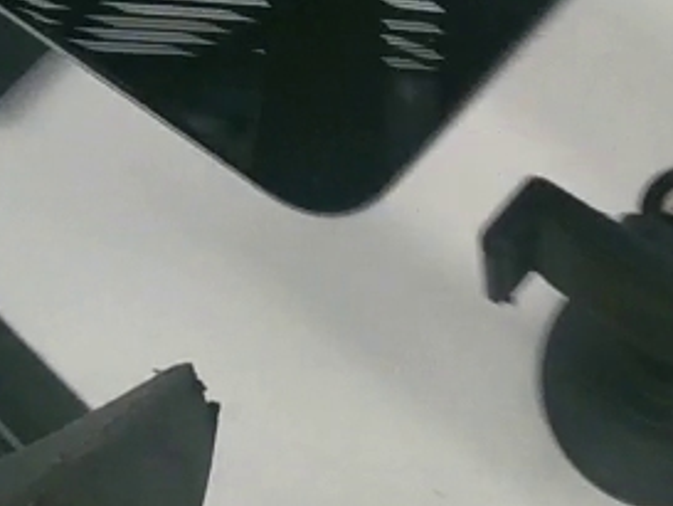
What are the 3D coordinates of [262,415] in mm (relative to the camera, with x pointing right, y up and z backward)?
(-31, -72, -439)

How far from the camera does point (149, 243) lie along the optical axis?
49.0cm

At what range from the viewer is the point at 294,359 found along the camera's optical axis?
44.5 centimetres

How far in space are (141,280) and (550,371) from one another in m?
0.205

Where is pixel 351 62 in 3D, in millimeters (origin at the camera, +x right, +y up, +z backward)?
(2, 25, -128)

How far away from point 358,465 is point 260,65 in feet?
1.004

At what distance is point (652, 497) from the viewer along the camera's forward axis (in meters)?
0.365

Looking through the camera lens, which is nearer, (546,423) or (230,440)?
(546,423)

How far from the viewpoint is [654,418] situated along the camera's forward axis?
0.370 meters

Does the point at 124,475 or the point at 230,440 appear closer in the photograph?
the point at 124,475

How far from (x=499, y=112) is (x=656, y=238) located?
246 mm

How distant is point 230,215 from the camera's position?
0.484 metres

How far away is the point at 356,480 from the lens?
41.5cm

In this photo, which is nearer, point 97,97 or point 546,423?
point 546,423

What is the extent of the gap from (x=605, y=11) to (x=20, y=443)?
0.347 m

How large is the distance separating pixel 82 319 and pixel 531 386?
21.8 cm

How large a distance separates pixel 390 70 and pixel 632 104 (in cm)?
34.9

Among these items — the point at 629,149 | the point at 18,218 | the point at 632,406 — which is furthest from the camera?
the point at 18,218

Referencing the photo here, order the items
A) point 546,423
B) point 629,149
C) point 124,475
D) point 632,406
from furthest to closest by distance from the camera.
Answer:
point 629,149 > point 546,423 > point 632,406 > point 124,475

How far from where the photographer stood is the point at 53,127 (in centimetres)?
53.5

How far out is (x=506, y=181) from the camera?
449 mm

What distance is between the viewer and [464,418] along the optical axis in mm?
412

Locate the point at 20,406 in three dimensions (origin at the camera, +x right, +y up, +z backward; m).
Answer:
(-0.144, -0.072, -0.478)
